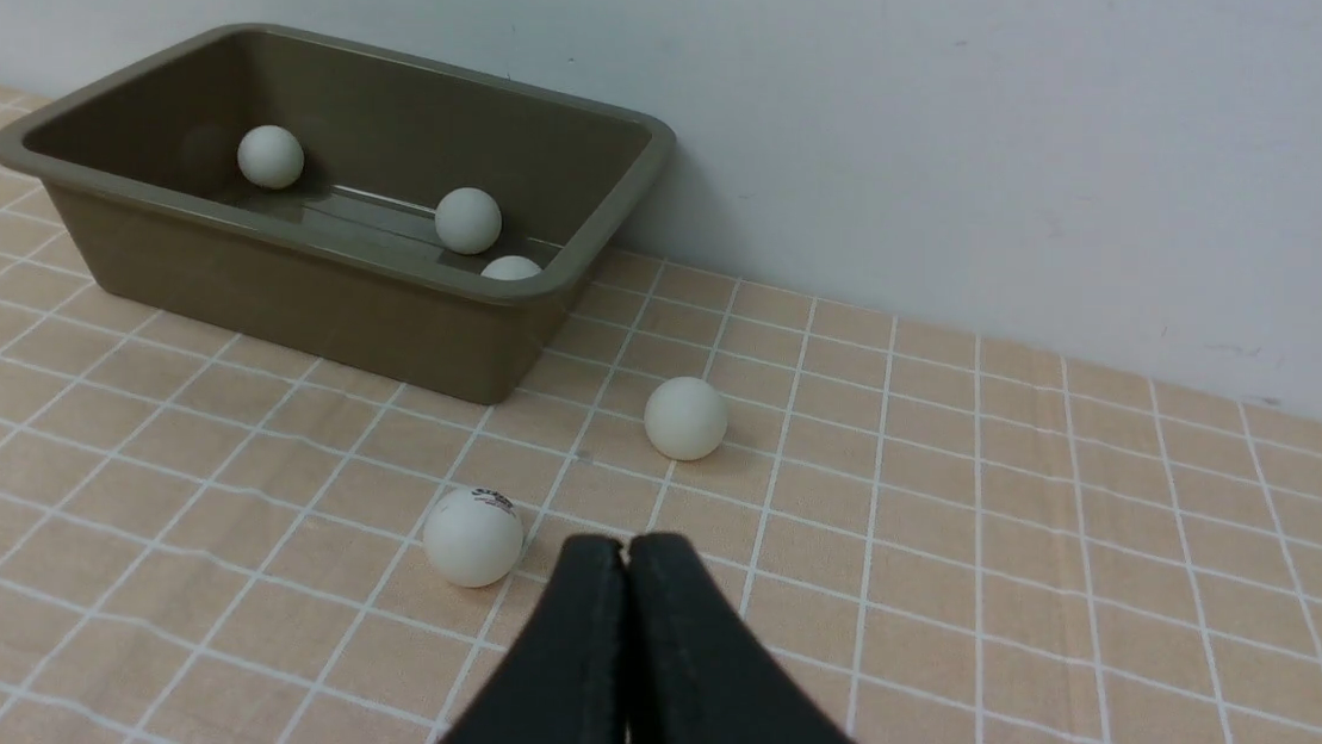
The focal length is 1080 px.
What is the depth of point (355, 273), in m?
0.500
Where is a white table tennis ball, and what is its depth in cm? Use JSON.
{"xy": [475, 533], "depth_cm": 42.5}
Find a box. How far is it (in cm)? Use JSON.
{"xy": [310, 265], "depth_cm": 50.7}
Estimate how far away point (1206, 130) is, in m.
0.551
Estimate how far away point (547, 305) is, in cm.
48.5
